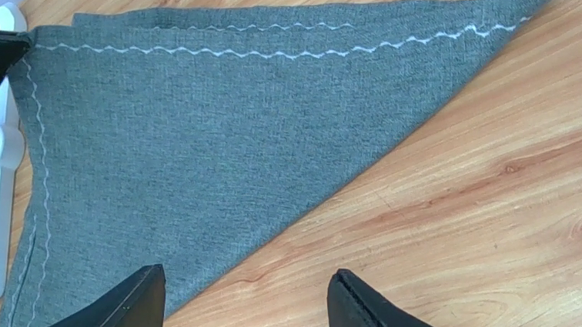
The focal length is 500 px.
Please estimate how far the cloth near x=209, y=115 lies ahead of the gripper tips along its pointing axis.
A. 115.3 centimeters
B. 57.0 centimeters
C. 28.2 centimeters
C
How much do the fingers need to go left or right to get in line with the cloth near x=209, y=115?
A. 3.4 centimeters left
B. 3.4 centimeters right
A
